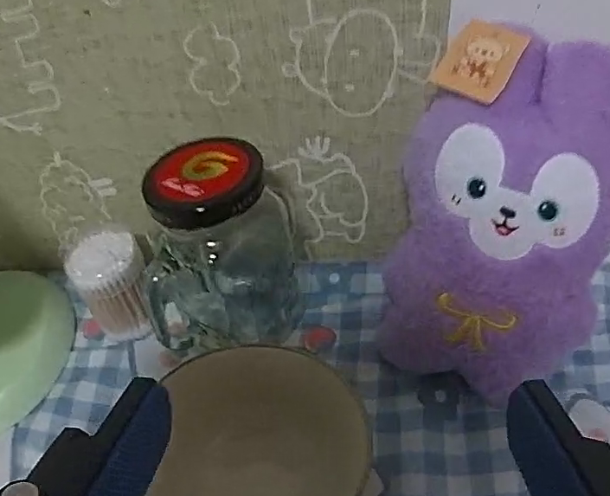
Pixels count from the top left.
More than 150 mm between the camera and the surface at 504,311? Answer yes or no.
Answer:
yes
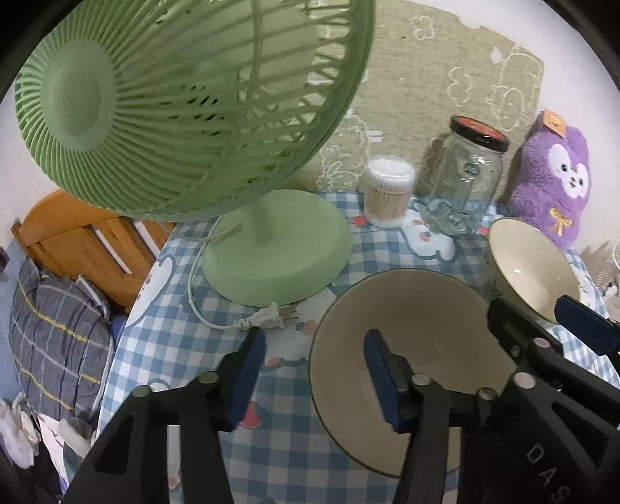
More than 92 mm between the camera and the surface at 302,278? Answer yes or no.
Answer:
yes
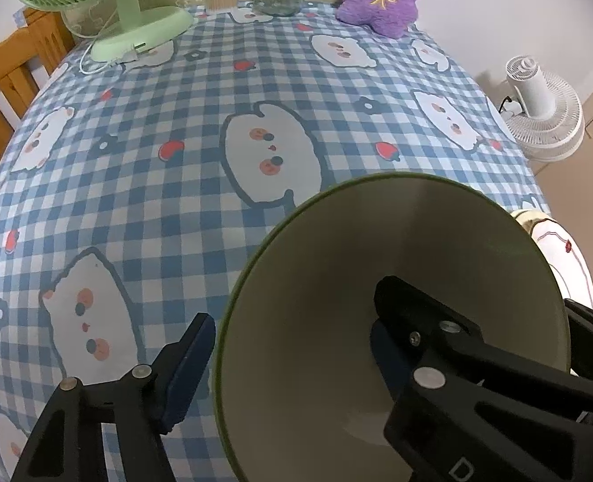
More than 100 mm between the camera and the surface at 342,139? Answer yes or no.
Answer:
yes
